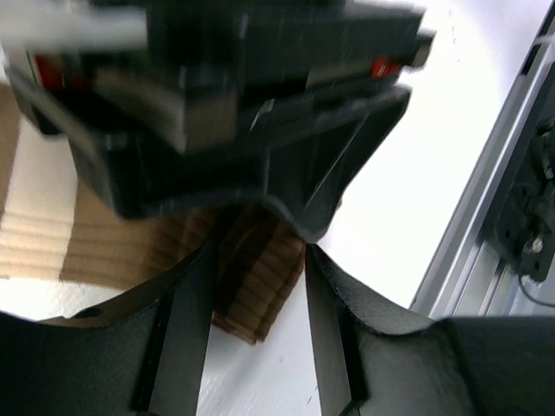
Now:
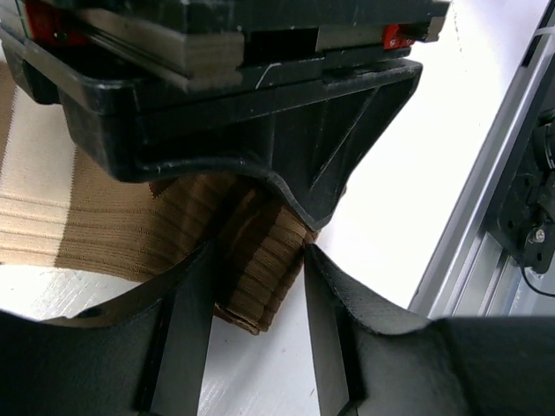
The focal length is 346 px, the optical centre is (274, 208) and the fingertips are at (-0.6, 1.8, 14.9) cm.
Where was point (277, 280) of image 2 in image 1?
[274, 293]
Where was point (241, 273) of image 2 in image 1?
[240, 285]
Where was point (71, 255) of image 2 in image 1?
[75, 269]
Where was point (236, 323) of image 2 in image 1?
[234, 333]
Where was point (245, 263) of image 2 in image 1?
[243, 276]
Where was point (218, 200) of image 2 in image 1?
[215, 214]
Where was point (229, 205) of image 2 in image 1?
[227, 219]
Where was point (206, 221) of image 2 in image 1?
[204, 235]
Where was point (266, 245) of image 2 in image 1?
[264, 258]
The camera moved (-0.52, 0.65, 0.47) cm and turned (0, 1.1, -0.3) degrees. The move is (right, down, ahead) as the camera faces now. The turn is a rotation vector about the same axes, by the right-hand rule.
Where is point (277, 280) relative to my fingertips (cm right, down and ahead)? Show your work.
Same point in image 1: (274, 293)
Lens distortion: small
Without the rotation = (274, 293) rotated by (0, -1.1, 0.3) degrees = (267, 293)
Shift in y = 293 - 280 = 13 px
Pixels from centre = 293 - 208 = 85 px
Depth = (focal length * move down - pixels from centre * move ahead) / shift = (346 * 0.65 - 85 * 0.47) / 13 = (224.9 - 39.95) / 13 = 184.95 / 13 = 14.2 cm
Right of the camera = (x - centre x) * depth / focal length = (277 - 274) * 14.2 / 346 = 0.1 cm
Down from the camera = (y - centre y) * depth / focal length = (280 - 208) * 14.2 / 346 = 3.0 cm
From the fingertips = (right, down, depth) - fingertips = (0.1, 3.0, 14.2) - (-0.6, 1.8, 14.9) = (0.7, 1.2, -0.7) cm
Between the fingers? yes
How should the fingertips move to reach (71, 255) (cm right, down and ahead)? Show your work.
Same point in image 1: (75, 269)
Lens distortion: small
Without the rotation = (75, 269) rotated by (0, -1.1, 0.3) degrees = (66, 269)
Shift in y = 269 - 255 = 14 px
Pixels from centre = 269 - 208 = 61 px
Depth = (focal length * move down - pixels from centre * move ahead) / shift = (346 * 0.65 - 61 * 0.47) / 14 = (224.9 - 28.67) / 14 = 196.23 / 14 = 14.0 cm
Right of the camera = (x - centre x) * depth / focal length = (71 - 274) * 14.0 / 346 = -8.2 cm
Down from the camera = (y - centre y) * depth / focal length = (255 - 208) * 14.0 / 346 = 1.9 cm
From the fingertips = (right, down, depth) - fingertips = (-8.2, 1.9, 14.0) - (-0.6, 1.8, 14.9) = (-7.6, 0.1, -0.9) cm
Between the fingers? no
